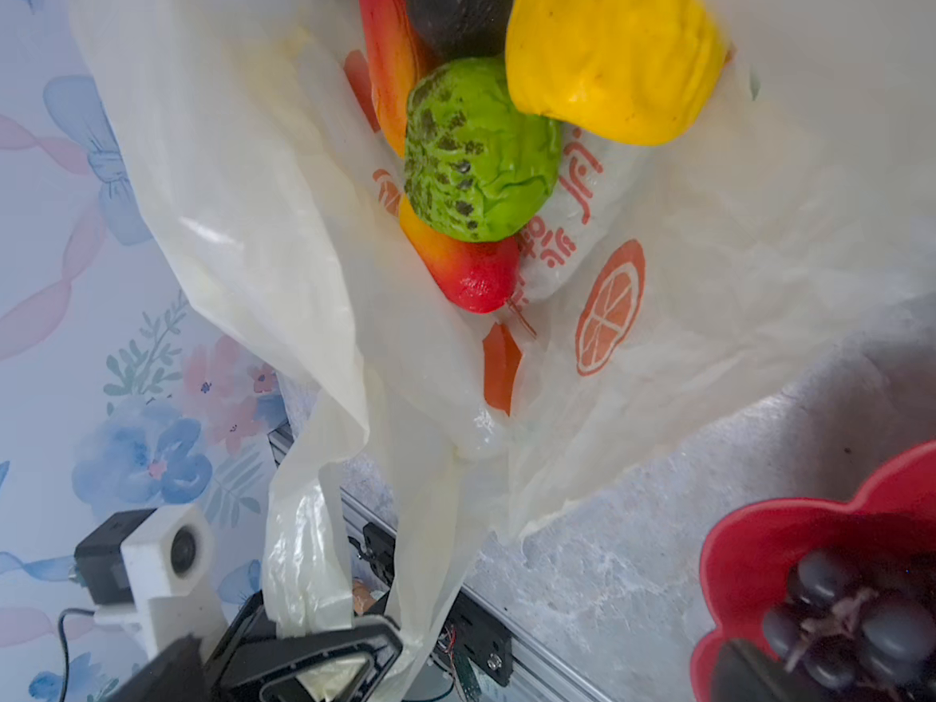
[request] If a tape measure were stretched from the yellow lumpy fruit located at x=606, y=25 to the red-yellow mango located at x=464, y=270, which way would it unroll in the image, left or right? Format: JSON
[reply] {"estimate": "left"}
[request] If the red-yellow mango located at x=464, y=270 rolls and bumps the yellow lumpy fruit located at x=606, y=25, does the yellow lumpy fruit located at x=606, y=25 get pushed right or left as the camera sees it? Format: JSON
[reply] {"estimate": "right"}
